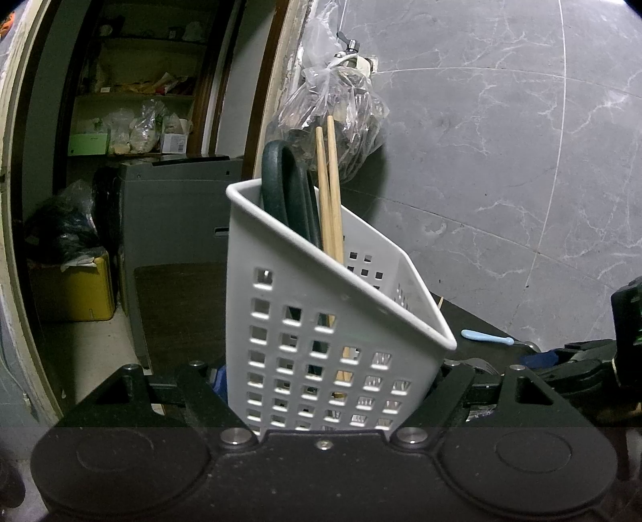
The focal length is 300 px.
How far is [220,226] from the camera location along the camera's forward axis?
109.3 cm

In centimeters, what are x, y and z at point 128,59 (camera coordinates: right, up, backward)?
(-118.9, 132.9, -115.6)

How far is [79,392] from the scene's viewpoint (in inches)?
32.74

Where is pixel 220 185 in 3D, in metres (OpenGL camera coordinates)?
(-0.383, 0.340, -1.027)

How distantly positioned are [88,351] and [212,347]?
1294mm

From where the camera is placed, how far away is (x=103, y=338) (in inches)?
46.45

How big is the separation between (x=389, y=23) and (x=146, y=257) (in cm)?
107.1

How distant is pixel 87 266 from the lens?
1.158m

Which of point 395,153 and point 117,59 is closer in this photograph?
point 395,153

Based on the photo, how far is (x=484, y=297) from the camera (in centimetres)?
46.9

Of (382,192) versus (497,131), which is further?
(382,192)

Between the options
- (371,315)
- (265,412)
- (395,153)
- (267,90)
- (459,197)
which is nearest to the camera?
(371,315)

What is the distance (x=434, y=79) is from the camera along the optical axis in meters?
0.478

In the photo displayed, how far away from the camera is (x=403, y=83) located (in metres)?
0.538

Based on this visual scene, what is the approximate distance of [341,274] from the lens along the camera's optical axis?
90 millimetres

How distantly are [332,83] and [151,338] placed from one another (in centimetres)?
51.3

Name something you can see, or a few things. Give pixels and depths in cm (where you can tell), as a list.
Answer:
- dark green handle (281, 189)
- white perforated basket (321, 321): 10.1 cm
- grey marble wall (502, 141): 40.4 cm

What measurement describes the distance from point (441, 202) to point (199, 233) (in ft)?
2.849
